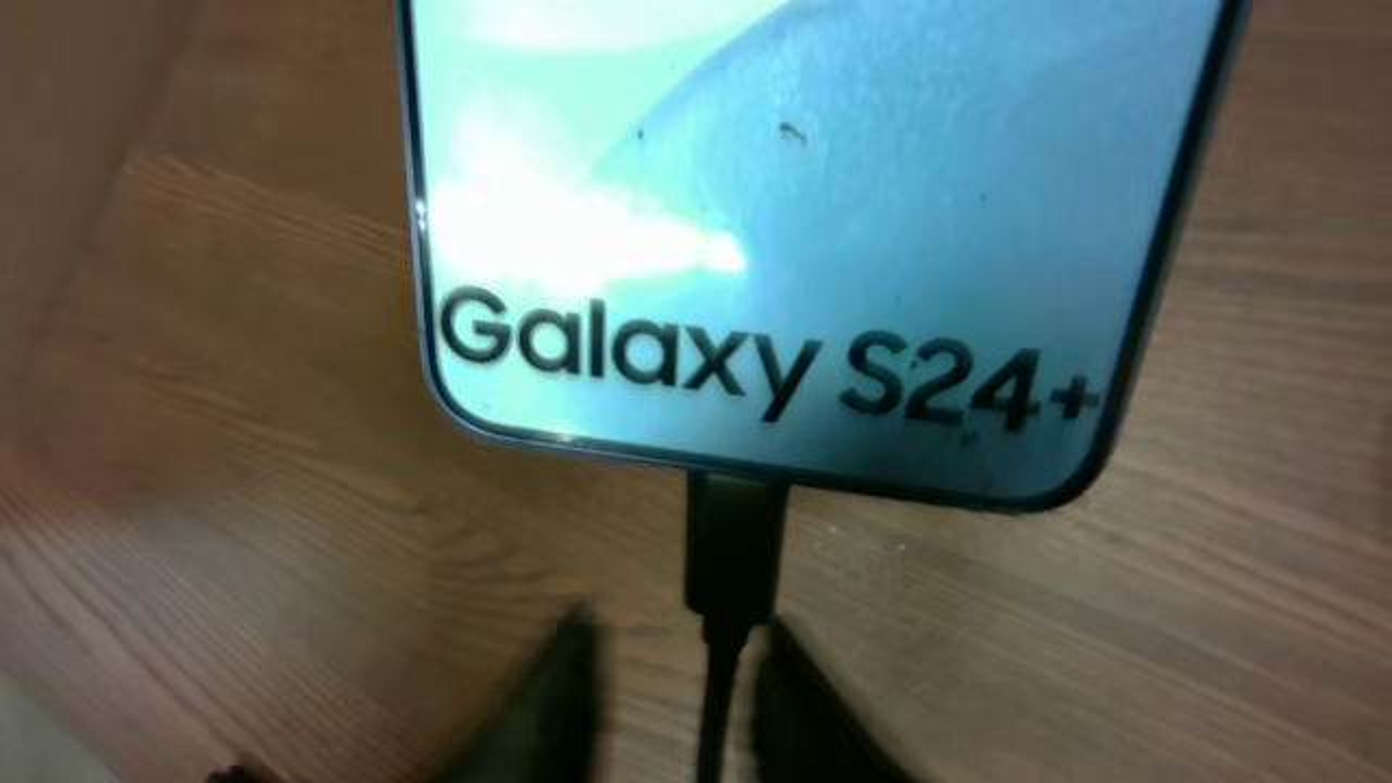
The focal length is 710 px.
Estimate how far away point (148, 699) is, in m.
0.493
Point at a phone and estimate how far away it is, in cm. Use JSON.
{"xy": [799, 216], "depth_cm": 6.6}
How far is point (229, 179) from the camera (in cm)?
57.2
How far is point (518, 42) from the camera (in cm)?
6.4
